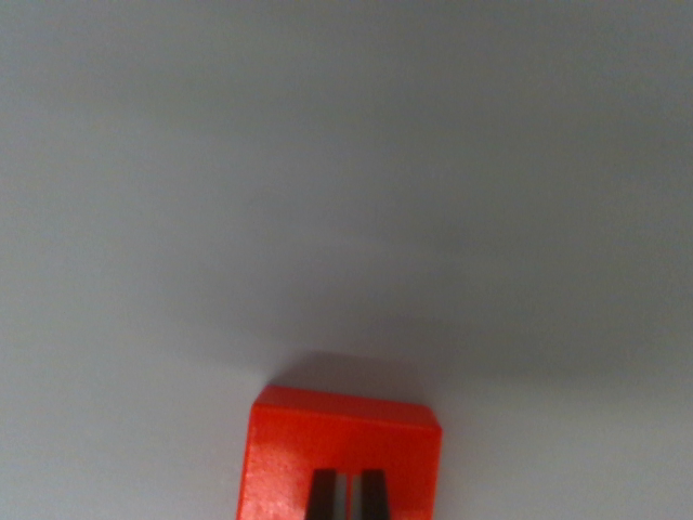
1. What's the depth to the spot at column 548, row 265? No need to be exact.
17 cm
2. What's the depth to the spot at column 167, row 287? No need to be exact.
17 cm
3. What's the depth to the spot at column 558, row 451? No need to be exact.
17 cm
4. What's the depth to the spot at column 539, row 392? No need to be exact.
17 cm
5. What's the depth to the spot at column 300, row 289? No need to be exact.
17 cm
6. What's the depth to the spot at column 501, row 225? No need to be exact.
17 cm
